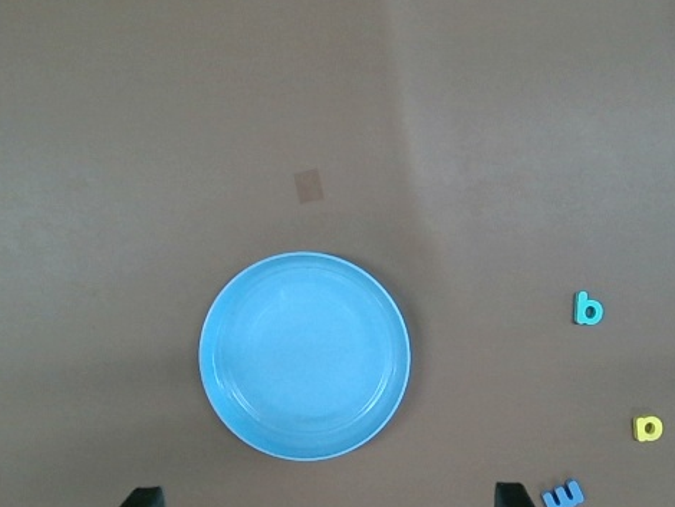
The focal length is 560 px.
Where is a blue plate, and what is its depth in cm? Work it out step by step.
Pixel: (303, 354)
Endpoints: (230, 282), (378, 430)
Apparent size = √((378 − 230)² + (430 − 282)²) = 209 px
Real size ≈ 19.8 cm
Distance = focal length × real size ÷ apparent size = 560 × 19.8 ÷ 209 = 53.1 cm
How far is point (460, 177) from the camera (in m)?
0.53
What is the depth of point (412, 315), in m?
0.54
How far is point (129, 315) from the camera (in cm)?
54.4
